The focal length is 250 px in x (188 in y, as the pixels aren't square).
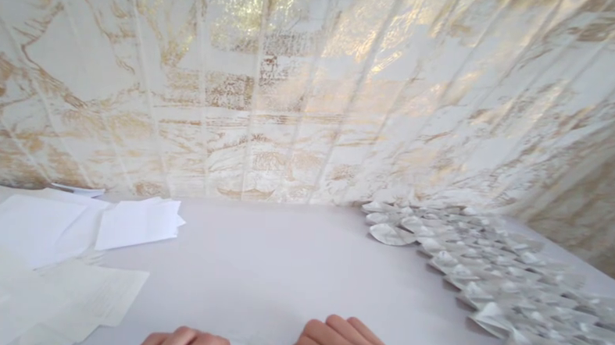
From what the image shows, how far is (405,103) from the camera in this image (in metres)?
0.370

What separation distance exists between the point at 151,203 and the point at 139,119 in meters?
0.199

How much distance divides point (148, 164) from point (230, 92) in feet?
0.680

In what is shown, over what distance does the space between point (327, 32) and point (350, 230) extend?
0.398 meters

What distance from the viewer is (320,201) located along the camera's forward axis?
512mm

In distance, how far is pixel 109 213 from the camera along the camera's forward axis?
345 mm

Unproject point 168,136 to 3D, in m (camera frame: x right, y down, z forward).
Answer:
(-0.199, -0.067, 0.320)

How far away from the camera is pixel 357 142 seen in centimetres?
40.7

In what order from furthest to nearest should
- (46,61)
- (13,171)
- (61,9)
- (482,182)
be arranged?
(482,182), (13,171), (46,61), (61,9)

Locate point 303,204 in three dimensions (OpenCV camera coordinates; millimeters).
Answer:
(-11, 85, 506)

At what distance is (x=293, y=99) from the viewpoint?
0.315 m

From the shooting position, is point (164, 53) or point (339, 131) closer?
point (164, 53)

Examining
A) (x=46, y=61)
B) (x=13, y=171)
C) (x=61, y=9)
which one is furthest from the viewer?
(x=13, y=171)

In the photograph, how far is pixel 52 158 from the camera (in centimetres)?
31.7

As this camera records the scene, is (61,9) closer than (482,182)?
Yes

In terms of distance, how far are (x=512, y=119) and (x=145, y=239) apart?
0.628m

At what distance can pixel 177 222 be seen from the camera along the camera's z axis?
0.373m

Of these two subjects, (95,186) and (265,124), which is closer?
(265,124)

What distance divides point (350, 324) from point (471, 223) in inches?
16.77

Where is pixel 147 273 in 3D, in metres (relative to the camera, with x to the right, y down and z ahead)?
(-0.201, 0.170, 0.286)

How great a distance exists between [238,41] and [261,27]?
0.097 ft

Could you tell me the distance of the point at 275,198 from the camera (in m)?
0.480

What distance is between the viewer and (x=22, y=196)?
0.317m
